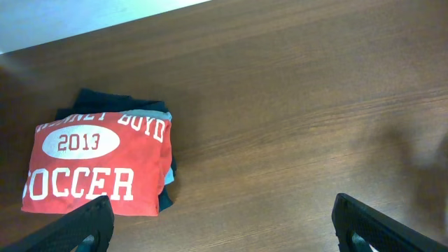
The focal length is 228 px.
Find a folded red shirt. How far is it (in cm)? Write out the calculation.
Location: (94, 164)
Edges: (30, 161), (169, 165)
Size in the image = sqrt((169 - 30)**2 + (165 - 161)**2) = 139 px
True size ~ 23.9 cm
Depth = focal length * true size / size in the image = 228 * 23.9 / 139 = 39.2 cm
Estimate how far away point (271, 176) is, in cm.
46.6
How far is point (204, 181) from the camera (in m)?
0.475
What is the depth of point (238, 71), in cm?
54.4
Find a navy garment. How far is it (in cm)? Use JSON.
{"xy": [105, 97], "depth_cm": 54.5}
